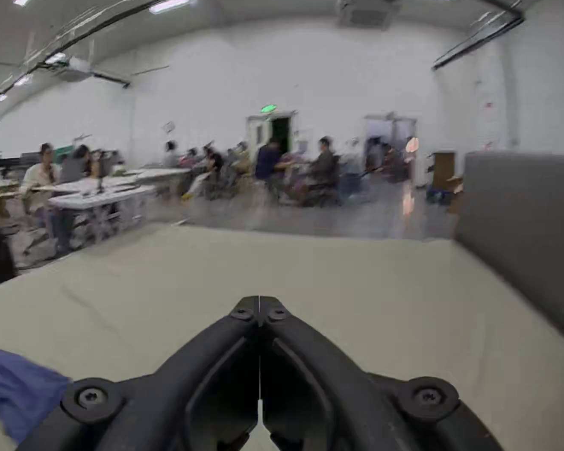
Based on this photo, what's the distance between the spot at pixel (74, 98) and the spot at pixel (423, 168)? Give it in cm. 1395.2 cm
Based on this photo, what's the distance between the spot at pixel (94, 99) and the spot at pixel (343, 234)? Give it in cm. 1057.2 cm
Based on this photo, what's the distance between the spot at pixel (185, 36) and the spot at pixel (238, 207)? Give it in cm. 653.8 cm
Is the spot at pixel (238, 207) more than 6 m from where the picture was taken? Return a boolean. false
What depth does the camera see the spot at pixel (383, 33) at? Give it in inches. 208.6 in
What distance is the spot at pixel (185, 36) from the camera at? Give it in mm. 5930 mm
